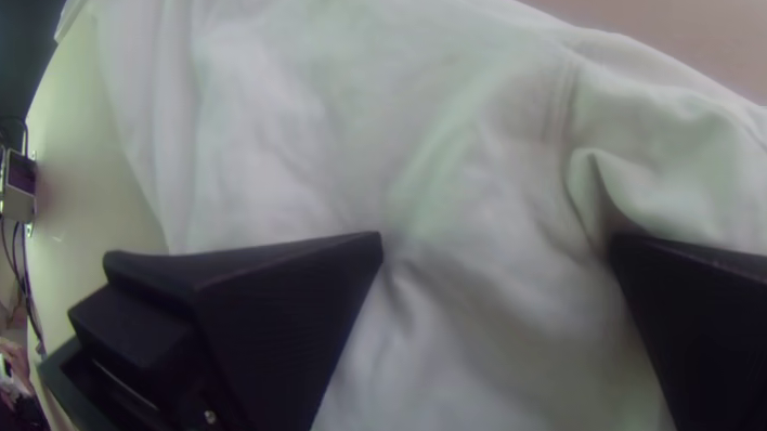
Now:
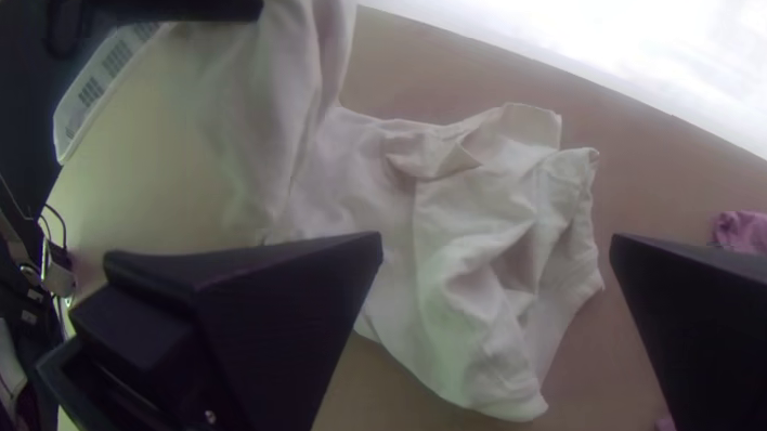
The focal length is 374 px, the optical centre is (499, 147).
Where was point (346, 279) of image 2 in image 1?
on the gripper
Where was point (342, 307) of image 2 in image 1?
on the gripper
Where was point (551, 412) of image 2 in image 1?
out of view
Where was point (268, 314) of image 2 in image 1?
on the gripper
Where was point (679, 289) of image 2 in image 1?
on the gripper
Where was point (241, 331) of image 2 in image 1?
on the gripper
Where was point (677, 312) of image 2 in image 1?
on the gripper
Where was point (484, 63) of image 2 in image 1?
out of view
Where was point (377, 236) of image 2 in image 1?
on the gripper
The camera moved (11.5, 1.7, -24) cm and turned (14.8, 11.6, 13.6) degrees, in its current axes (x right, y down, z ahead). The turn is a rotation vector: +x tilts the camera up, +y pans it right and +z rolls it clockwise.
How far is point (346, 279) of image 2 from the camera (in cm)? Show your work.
In image 1: it moves with the camera, so can't triangulate
Depth by eye ~ 8.4 cm
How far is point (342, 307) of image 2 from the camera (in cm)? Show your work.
In image 1: it moves with the camera, so can't triangulate
Depth by eye ~ 8.1 cm
